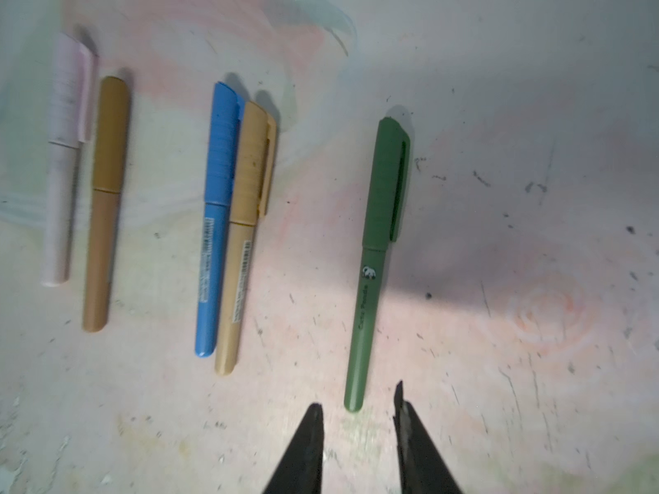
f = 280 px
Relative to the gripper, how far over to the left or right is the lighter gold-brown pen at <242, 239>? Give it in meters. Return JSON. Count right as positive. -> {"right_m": -0.058}
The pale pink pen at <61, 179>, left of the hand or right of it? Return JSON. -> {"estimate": "left"}
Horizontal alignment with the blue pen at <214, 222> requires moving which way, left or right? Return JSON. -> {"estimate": "left"}
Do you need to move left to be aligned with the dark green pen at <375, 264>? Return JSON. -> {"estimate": false}
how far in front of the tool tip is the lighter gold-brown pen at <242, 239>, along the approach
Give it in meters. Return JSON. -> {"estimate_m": 0.075}
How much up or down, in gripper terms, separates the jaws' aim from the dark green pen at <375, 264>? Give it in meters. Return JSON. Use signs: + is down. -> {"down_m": -0.022}
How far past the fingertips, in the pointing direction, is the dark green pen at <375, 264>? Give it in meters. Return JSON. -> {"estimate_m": 0.061}
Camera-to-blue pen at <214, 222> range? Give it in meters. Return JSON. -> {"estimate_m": 0.147}
